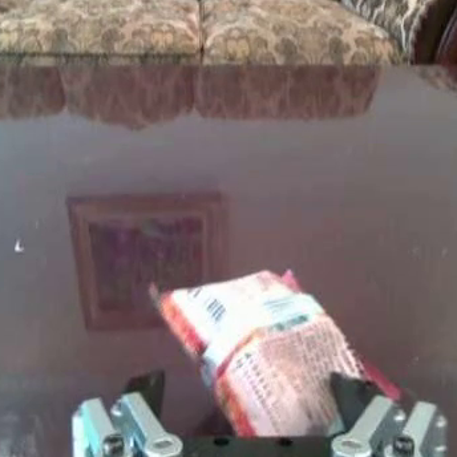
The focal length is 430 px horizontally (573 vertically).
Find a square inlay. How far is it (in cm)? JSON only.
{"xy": [148, 257], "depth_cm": 35.5}
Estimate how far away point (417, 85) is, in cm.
67.4
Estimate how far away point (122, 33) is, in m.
1.050
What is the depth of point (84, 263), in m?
0.346
